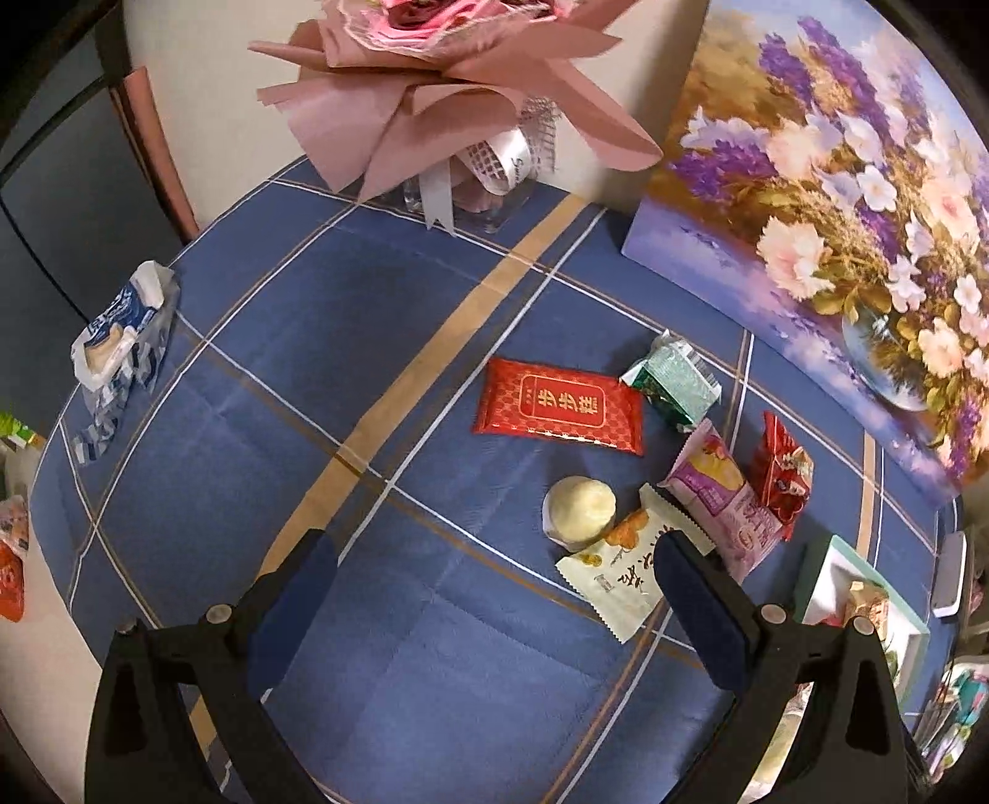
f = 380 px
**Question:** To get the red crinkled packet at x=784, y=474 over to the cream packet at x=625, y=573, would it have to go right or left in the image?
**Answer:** left

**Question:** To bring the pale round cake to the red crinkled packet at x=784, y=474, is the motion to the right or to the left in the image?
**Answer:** right

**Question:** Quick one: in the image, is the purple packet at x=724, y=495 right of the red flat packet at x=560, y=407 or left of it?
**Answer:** right

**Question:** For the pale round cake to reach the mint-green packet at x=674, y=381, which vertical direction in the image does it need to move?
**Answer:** up

